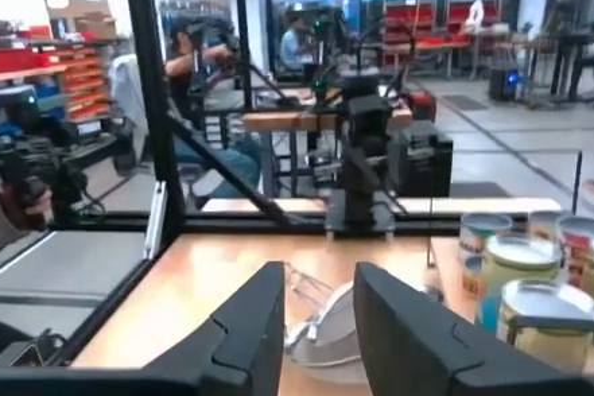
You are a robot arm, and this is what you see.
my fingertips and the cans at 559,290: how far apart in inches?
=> 13.4
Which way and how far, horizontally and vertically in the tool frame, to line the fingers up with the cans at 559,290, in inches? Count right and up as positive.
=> (8.7, -5.3)
